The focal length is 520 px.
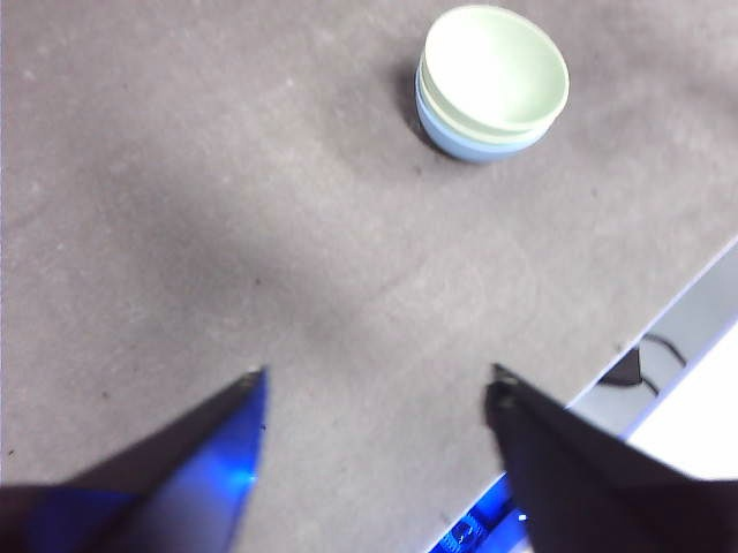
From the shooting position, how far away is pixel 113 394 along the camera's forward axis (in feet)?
1.347

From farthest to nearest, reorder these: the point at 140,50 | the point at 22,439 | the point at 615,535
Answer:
the point at 140,50 → the point at 22,439 → the point at 615,535

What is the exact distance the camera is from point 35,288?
431 millimetres

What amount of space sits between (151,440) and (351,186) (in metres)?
0.429

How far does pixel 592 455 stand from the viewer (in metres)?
0.086

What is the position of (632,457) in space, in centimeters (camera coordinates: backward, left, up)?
(-8.5, -4.1, -2.9)

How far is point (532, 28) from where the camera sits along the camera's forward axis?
1.692 ft

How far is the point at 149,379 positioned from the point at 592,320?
389 mm

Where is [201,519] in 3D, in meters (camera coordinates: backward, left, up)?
(-0.094, 0.031, -0.043)

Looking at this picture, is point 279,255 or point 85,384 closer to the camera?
point 85,384

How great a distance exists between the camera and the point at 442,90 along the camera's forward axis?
46.3cm

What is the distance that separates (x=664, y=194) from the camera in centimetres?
55.2

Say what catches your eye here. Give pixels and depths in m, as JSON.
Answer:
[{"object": "blue bowl", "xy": [445, 130], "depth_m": 0.487}]

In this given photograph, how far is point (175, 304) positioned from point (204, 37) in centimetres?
29.2

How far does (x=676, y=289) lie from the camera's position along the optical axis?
1.679 feet

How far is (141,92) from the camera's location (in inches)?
20.14

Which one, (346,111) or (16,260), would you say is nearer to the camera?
(16,260)

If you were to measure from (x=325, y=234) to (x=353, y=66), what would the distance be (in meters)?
0.202
